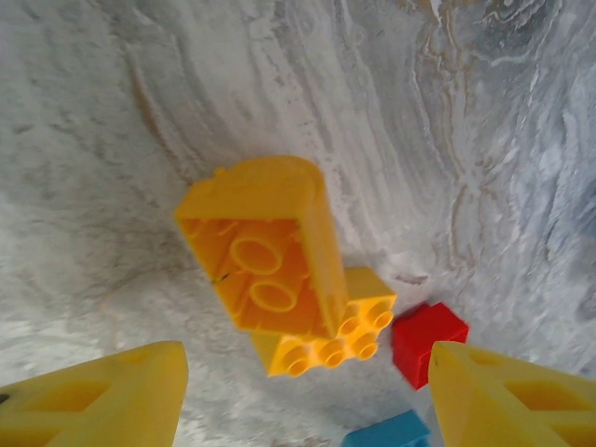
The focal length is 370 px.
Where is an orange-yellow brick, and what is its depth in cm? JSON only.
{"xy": [255, 223], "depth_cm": 8.4}
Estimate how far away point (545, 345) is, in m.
0.343
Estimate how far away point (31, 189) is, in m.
0.081
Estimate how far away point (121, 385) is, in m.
0.068
